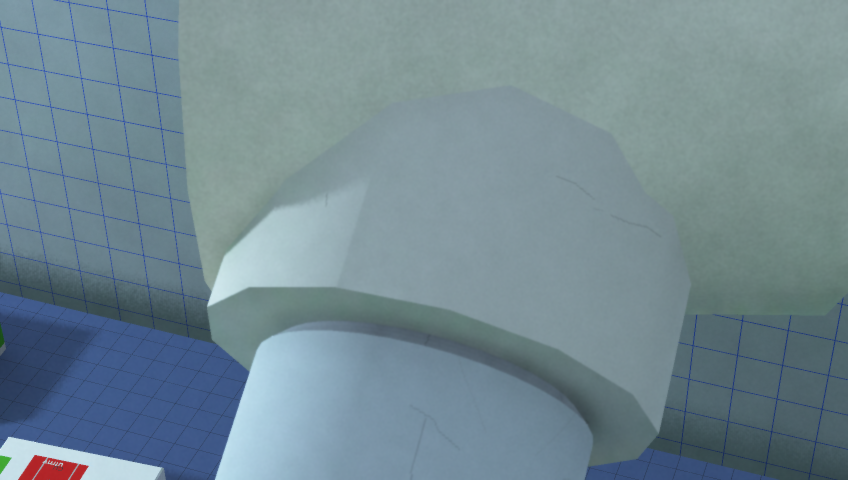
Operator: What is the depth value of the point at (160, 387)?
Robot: 0.906 metres
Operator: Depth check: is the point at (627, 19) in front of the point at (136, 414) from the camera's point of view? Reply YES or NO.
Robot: YES
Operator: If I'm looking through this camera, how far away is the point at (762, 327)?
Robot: 1.048 metres
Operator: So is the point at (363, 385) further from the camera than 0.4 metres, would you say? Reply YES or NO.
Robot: NO
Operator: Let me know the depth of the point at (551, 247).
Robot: 0.239 metres
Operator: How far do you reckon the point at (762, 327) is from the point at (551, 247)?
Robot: 0.837 metres
